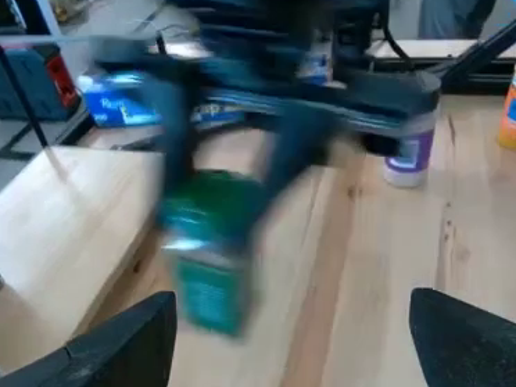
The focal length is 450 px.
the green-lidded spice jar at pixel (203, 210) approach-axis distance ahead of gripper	114 mm
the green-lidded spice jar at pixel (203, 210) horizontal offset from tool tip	32 mm left
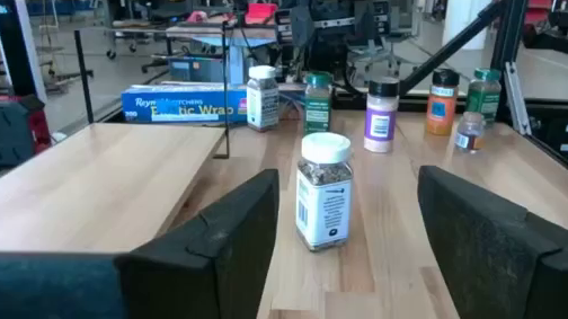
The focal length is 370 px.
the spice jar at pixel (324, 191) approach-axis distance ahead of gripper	187 mm
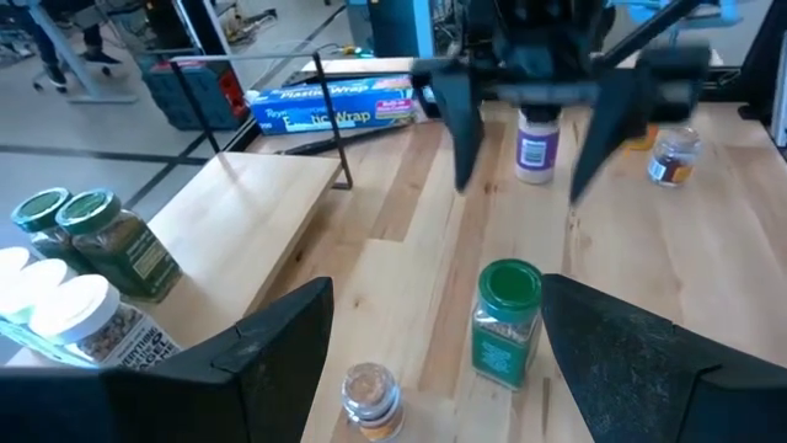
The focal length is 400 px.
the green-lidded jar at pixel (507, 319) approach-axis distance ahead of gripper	123 mm
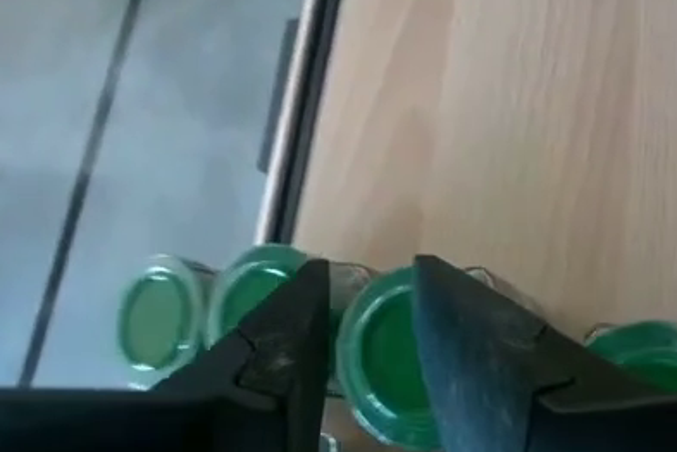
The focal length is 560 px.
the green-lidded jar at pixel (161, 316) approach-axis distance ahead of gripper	57 mm
